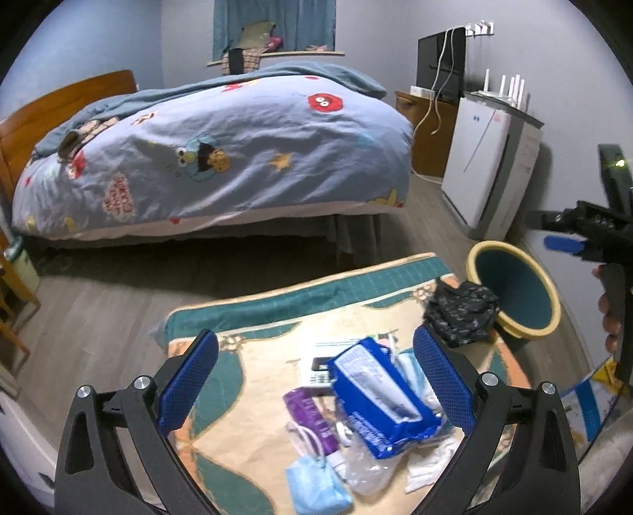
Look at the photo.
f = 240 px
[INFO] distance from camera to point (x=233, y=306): 36.6 cm.
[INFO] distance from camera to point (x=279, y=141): 47.0 cm.
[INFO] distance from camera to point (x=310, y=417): 23.5 cm.
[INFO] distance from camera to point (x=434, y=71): 106.2 cm.
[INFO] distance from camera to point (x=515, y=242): 86.0 cm.
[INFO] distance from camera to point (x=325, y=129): 44.3 cm.
